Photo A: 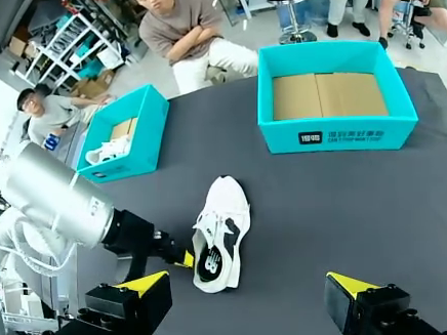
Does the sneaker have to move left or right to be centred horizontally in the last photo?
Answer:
right
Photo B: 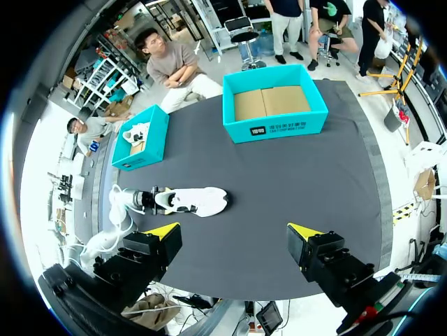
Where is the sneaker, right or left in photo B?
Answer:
right
